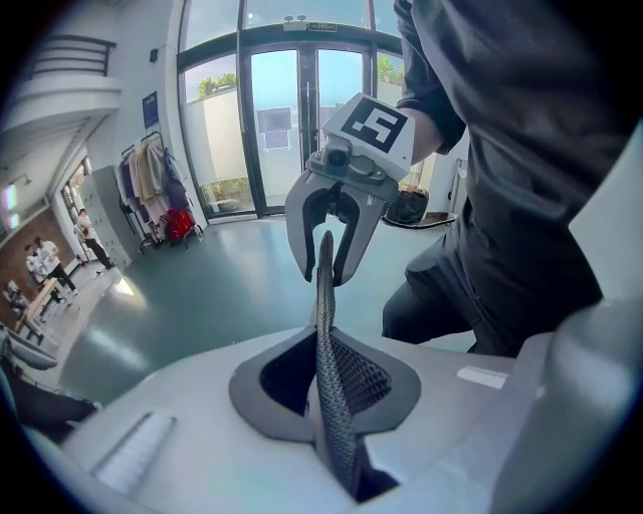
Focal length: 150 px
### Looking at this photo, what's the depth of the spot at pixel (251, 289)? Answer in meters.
1.21 m

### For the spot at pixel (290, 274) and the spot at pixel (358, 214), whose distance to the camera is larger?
the spot at pixel (290, 274)

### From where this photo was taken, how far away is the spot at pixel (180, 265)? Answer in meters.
1.40 m

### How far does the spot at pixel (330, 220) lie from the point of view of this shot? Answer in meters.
2.13 m

